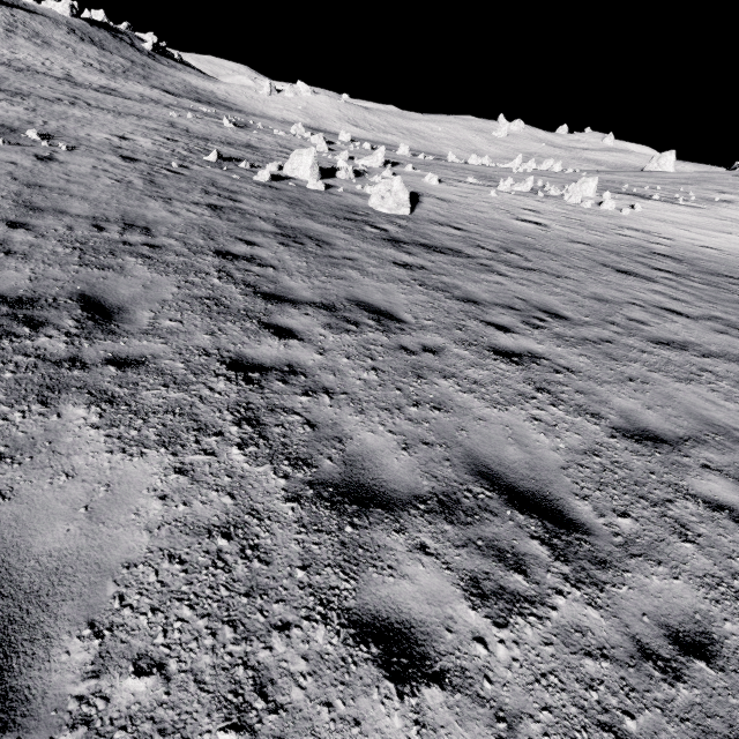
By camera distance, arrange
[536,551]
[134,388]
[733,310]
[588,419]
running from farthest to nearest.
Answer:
[733,310] > [588,419] > [134,388] > [536,551]

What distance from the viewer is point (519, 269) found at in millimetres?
10625

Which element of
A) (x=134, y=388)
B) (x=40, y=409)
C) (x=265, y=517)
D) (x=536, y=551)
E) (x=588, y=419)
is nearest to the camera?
(x=265, y=517)

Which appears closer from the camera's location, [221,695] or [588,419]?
[221,695]

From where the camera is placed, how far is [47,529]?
257 centimetres

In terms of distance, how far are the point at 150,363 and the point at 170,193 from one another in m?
8.91

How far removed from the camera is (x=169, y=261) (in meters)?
6.76

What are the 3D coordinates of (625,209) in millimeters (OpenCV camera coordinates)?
(14741, -9218, 21297)

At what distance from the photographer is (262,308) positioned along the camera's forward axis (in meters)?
5.91

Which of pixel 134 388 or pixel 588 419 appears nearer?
pixel 134 388

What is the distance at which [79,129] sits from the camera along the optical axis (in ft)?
55.7

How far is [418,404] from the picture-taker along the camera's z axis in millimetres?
4582

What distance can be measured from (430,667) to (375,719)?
0.44m

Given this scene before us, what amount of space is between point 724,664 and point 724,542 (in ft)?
4.61

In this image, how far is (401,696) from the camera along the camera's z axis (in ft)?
7.16

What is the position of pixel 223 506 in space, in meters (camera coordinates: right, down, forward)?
(-1.17, 1.10, 2.97)

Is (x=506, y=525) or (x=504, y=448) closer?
(x=506, y=525)

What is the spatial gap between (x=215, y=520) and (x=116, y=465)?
1015 millimetres

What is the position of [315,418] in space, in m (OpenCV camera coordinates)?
(-0.58, 0.53, 4.02)

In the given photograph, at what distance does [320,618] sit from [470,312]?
20.2ft

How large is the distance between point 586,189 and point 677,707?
29.1 m

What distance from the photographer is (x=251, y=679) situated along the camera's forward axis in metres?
2.12

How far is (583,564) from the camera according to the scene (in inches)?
124
